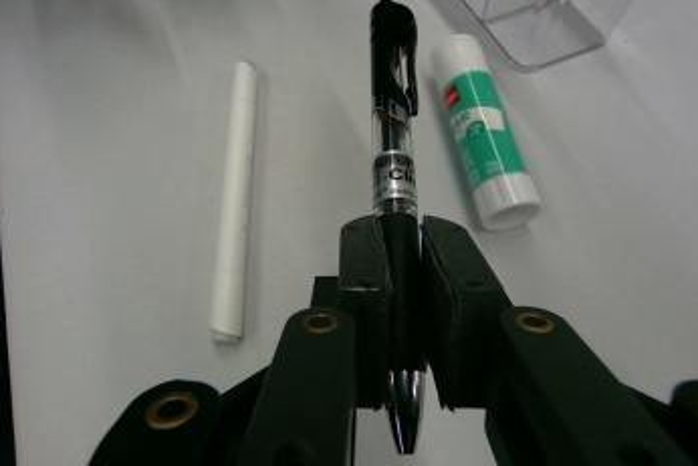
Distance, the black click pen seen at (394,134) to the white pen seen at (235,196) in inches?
4.1
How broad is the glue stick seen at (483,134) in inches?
0.9
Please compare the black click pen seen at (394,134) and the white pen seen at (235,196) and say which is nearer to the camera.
black click pen
